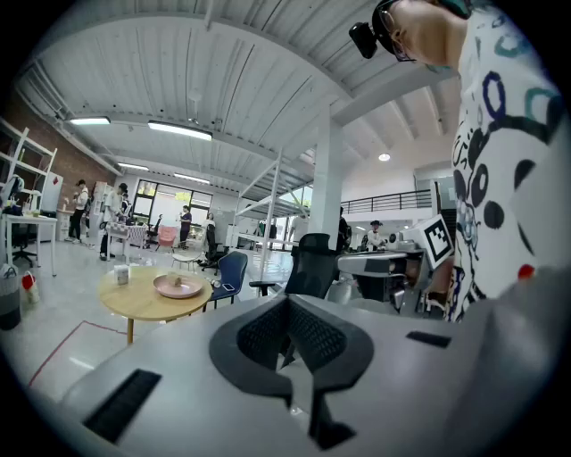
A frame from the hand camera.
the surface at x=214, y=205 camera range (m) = 5.442
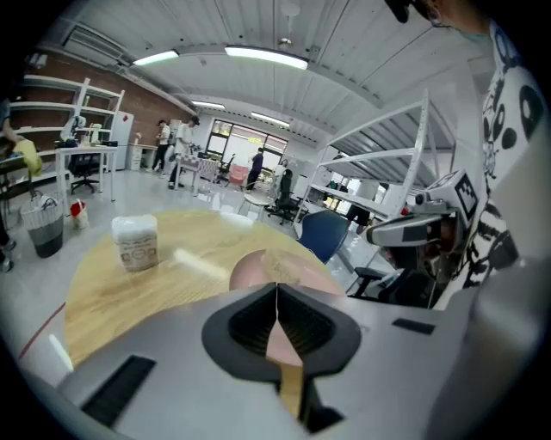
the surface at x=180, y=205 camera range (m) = 1.962
